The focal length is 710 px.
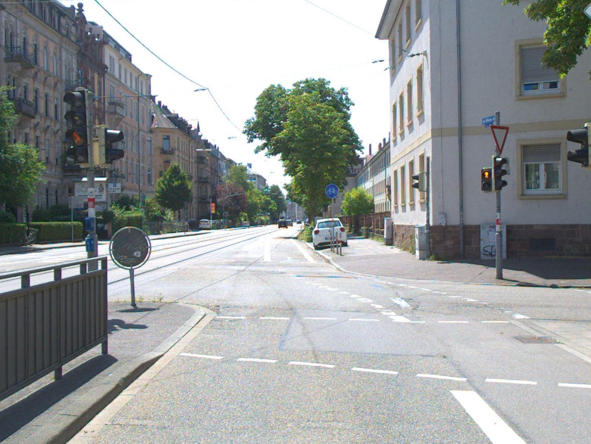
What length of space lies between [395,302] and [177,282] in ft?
19.8

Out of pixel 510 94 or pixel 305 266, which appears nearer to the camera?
pixel 510 94

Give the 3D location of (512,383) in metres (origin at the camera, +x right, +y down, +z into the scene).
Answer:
(2.10, 1.49, 6.77)

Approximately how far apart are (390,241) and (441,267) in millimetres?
13713

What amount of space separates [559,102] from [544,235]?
3.97m

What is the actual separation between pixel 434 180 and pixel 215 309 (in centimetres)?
1307

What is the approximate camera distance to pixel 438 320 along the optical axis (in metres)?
11.0

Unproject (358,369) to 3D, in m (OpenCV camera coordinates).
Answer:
(0.66, 1.48, 7.40)

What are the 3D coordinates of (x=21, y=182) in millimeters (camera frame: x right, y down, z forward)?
(-14179, -1971, 36979)

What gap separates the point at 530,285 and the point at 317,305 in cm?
643

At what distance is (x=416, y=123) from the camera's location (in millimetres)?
26343

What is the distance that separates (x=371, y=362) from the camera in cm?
786

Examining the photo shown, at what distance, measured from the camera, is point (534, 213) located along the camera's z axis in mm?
22036

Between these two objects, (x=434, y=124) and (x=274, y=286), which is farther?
(x=434, y=124)

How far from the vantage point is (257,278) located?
1846cm

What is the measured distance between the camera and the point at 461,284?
56.6ft

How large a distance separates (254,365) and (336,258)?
1982cm

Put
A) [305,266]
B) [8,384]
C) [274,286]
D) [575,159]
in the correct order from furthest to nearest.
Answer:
[305,266], [274,286], [575,159], [8,384]

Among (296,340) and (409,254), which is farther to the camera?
(409,254)

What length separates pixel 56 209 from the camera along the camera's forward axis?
5916 centimetres

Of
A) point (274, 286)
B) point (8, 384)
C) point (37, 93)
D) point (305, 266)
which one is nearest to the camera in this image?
point (8, 384)

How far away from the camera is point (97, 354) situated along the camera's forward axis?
302 inches

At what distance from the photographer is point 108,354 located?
25.1 ft
